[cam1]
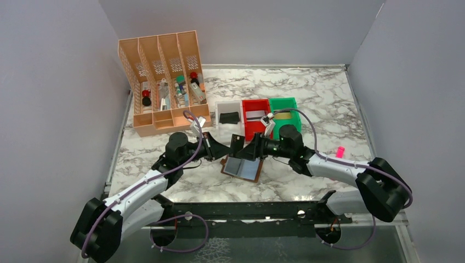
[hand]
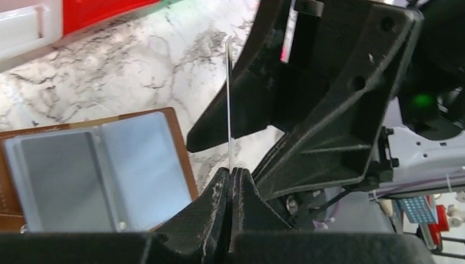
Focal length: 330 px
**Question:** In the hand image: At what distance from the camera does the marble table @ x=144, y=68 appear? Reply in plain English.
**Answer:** Roughly 33.4 cm.

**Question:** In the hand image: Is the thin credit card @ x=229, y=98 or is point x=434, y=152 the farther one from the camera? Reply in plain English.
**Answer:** Point x=434, y=152 is further.

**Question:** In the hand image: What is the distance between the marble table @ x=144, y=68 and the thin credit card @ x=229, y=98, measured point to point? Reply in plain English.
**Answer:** That's roughly 16.0 cm.

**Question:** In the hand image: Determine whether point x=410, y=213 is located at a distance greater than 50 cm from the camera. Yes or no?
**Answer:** yes

